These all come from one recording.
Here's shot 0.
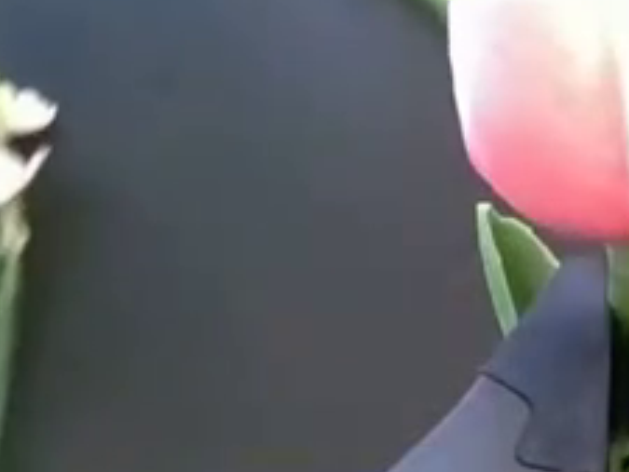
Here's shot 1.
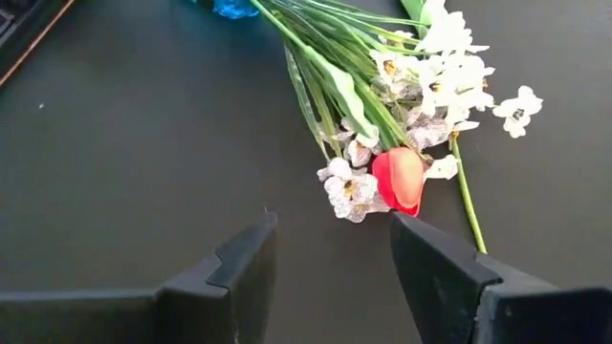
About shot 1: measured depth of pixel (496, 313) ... 2.2in
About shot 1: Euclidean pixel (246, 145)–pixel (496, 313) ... 9.2in
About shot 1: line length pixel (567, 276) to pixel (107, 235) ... 13.9in
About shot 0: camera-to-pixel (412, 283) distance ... 13.4in
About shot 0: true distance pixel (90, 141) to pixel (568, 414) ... 14.2in
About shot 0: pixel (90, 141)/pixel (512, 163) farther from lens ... pixel (90, 141)
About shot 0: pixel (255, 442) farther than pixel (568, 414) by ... 10.9in
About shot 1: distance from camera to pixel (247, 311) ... 2.6in
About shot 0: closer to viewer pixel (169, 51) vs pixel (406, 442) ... pixel (406, 442)
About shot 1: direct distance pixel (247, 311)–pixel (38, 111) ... 15.2in
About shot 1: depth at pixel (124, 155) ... 11.3in
